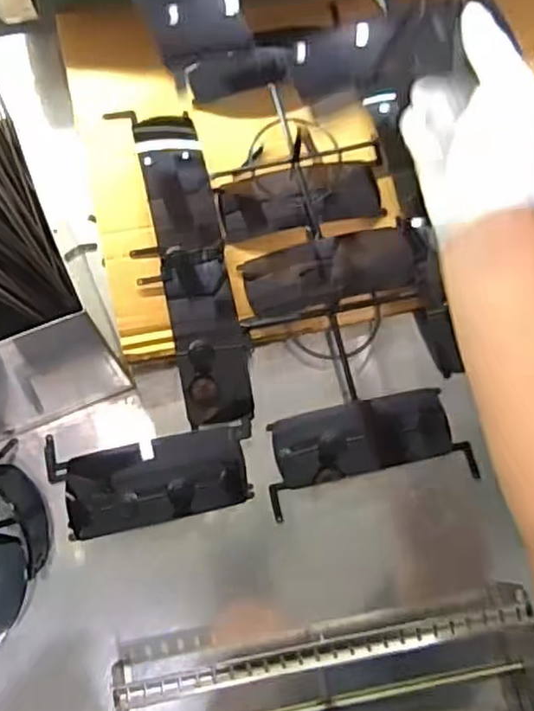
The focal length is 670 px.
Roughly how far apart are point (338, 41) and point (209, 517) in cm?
79.9

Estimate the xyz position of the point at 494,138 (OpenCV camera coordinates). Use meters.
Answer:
(0.132, -0.127, 0.398)

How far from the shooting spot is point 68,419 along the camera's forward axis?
58.4 cm

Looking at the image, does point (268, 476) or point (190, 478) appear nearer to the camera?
point (268, 476)

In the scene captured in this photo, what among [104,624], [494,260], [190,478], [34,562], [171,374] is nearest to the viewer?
[494,260]

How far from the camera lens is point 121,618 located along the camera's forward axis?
1.083 m

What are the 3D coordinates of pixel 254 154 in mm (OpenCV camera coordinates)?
(-12, -187, 618)

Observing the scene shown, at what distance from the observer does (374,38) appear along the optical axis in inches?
23.09

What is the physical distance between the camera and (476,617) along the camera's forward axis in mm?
504

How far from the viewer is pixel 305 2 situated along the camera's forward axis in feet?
1.905

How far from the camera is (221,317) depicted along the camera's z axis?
68.0 centimetres

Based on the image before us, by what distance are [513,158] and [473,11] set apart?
10.4 cm

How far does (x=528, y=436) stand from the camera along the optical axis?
1.336 feet

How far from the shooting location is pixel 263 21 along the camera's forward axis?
1.923 ft

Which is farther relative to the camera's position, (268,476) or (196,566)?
(196,566)

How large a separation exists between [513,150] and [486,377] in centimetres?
13.3

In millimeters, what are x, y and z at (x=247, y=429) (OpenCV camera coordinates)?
(-17, 64, 588)

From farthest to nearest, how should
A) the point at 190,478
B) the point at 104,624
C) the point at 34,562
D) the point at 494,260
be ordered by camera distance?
the point at 104,624, the point at 190,478, the point at 34,562, the point at 494,260

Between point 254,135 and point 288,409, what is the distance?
0.856 ft

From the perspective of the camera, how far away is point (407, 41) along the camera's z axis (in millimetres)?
580

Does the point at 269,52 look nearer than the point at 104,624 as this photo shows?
Yes

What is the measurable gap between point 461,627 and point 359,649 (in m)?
0.075

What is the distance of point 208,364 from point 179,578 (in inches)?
22.64
